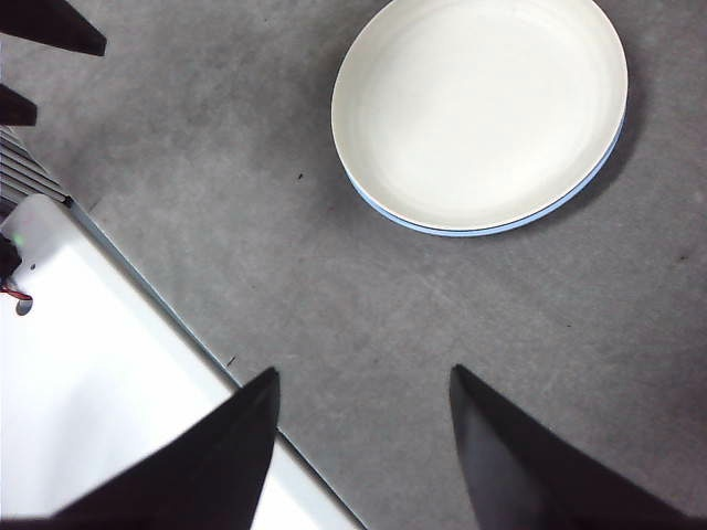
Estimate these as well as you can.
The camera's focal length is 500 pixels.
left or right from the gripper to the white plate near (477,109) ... right
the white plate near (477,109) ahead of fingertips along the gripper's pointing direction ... 28.3 centimetres
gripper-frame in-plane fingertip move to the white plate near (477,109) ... right 8.5 centimetres / up 4.4 centimetres
